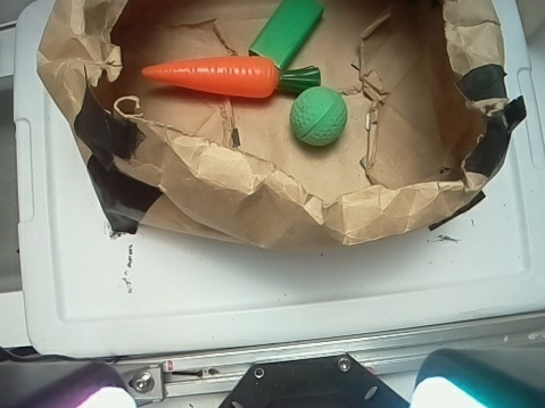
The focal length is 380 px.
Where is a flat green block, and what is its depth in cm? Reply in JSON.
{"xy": [289, 24], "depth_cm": 27.9}
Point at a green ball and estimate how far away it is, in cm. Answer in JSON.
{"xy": [320, 116], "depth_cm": 26.0}
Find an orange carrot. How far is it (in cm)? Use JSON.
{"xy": [215, 76], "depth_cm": 26.4}
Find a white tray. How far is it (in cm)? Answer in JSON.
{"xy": [256, 302], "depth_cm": 27.7}
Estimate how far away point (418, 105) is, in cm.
28.2
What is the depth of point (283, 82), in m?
0.278
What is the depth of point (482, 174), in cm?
18.1
